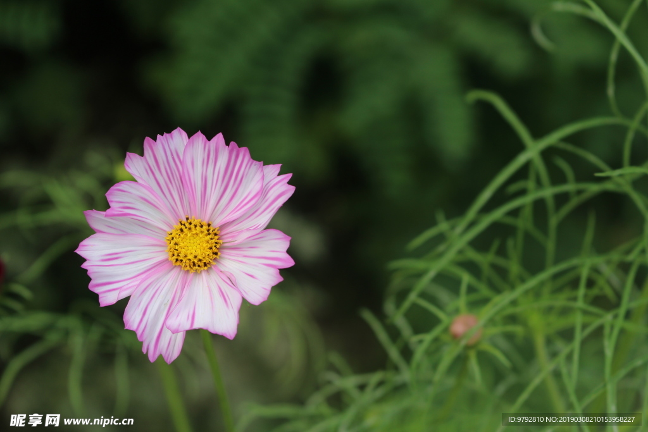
[request] What is the Euclidean distance between the pink streaked petal at x=156, y=313 and the pink cosmos flower at x=186, y=239?
[reply] 25 mm
[request] please estimate depth for the pink streaked petal at x=156, y=313
[reply] 235 mm
[request] Distance of the flower disc floret from the lens?
[reply] 240 mm
